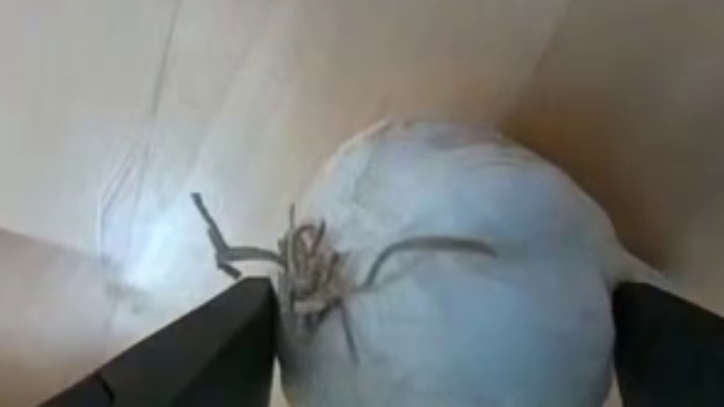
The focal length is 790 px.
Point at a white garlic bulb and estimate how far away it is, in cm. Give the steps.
Pixel: (447, 318)
Endpoints: (283, 277), (611, 361)
Apparent size = sqrt((611 - 283)^2 + (361 - 277)^2) = 339 px
True size ≈ 4.2 cm
Distance from the camera = focal length * true size / apparent size = 790 * 4.2 / 339 = 9.8 cm
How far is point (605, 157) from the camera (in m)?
0.11
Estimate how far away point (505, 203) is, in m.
0.10
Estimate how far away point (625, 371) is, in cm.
10.1
